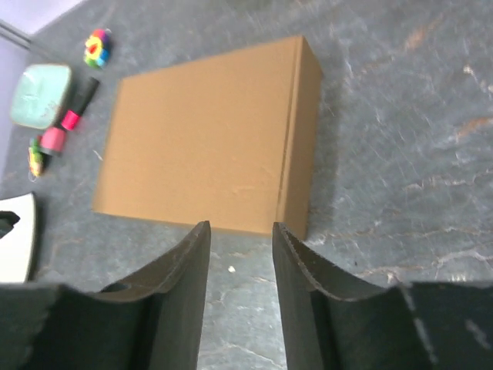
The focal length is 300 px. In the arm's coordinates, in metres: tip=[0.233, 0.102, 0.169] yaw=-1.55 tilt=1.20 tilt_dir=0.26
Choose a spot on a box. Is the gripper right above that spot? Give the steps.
Box: at (211, 139)
Where the gripper would land: (330, 245)
Offset right in the picture ≈ -0.092 m
Offset up in the picture ≈ 0.103 m
Picture right, in the arm's axes = (cos(yaw), sin(yaw)) = (cos(-1.55), sin(-1.55)) = (0.021, -1.000)
Picture up, in the arm's axes = (-sin(yaw), cos(yaw)) = (1.000, 0.021)
Move = offset right × picture right + offset up × picture up = -0.092 × (0.021, -1.000) + 0.103 × (1.000, 0.021) = (0.101, 0.094) m
New position = tip + move = (0.233, 0.102) + (0.101, 0.094) = (0.334, 0.196) m
Length of the move = √(0.101² + 0.094²) = 0.138 m
Lined up (within 0.02 m)? 0.138 ≥ 0.02, so no
